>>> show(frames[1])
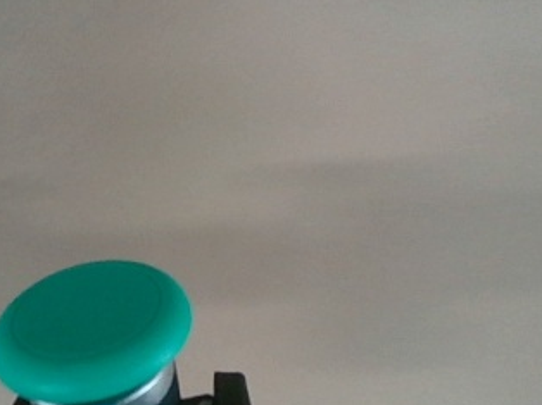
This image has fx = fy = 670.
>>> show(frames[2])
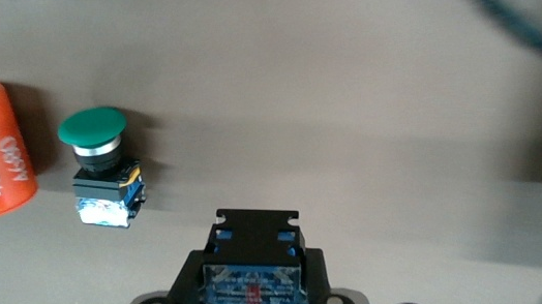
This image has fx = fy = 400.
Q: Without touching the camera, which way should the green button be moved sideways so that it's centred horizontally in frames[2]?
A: Right.
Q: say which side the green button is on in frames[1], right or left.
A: Left.
